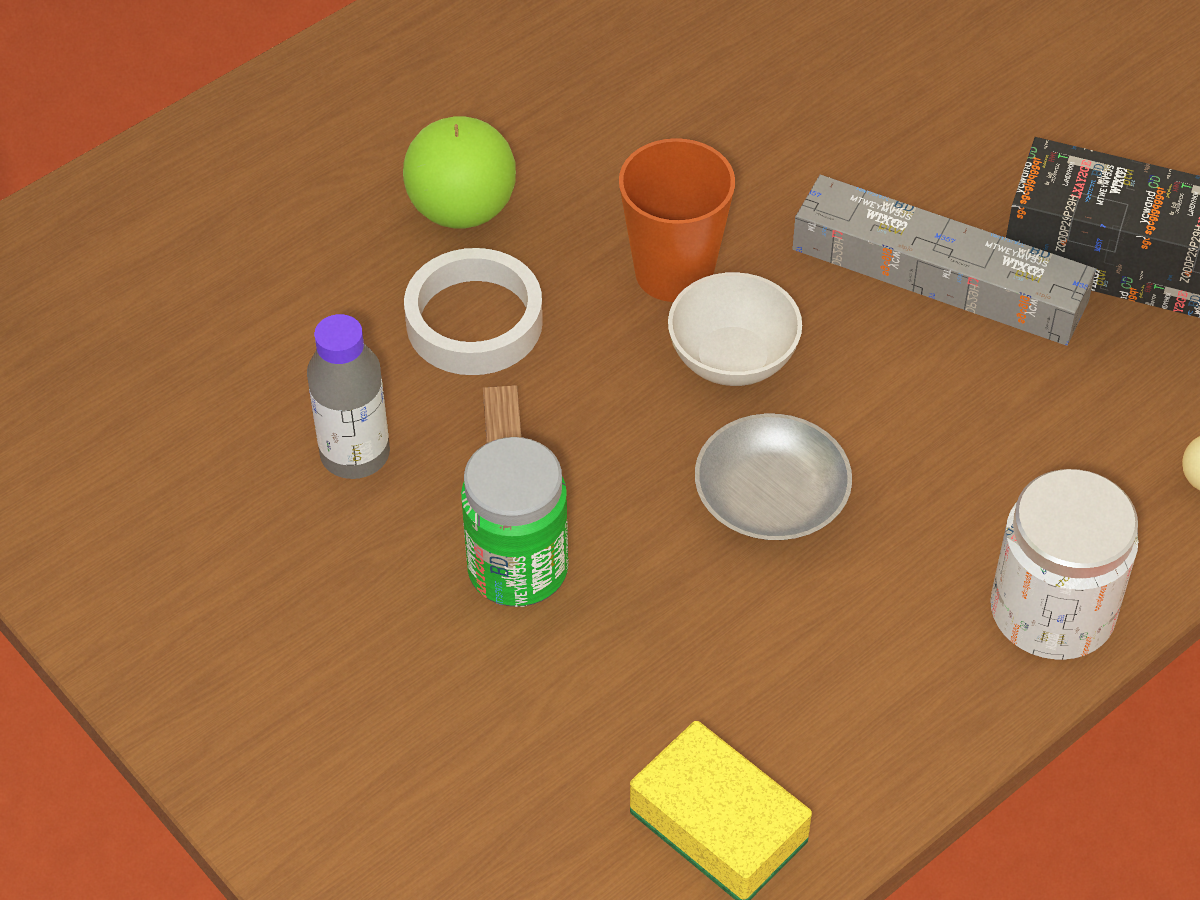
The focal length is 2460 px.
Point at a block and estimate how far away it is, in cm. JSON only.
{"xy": [501, 412], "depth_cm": 163.3}
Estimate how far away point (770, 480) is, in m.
1.628
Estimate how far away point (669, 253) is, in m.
1.676
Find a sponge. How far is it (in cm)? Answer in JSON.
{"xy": [720, 812], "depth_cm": 144.1}
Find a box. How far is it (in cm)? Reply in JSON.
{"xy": [943, 259], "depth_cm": 170.1}
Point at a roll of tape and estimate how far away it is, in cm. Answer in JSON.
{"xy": [481, 351], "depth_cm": 167.0}
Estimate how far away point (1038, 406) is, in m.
1.669
